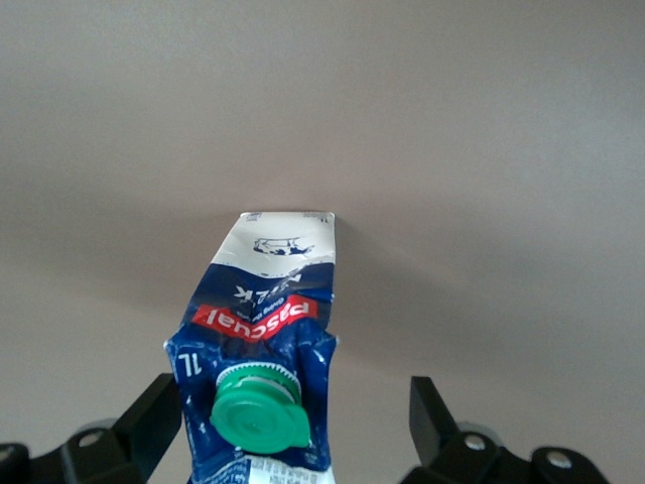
estimated depth of the spot at pixel (544, 44): 270 millimetres
pixel of the milk: (263, 301)
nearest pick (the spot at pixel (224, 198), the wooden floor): not in frame
viewer distance to the spot at pixel (81, 283): 328 millimetres
